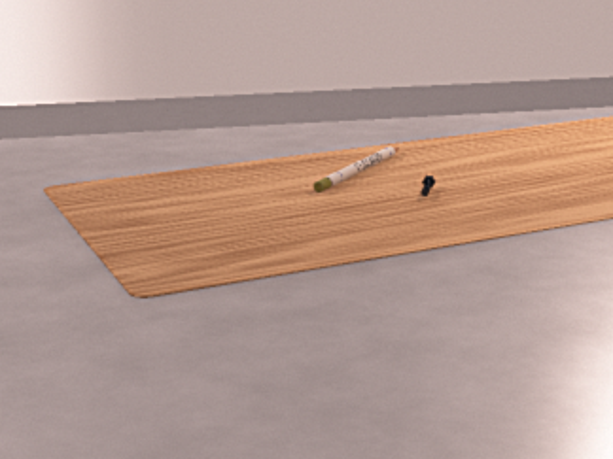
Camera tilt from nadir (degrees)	72°
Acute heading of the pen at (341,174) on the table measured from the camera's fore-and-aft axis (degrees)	31°
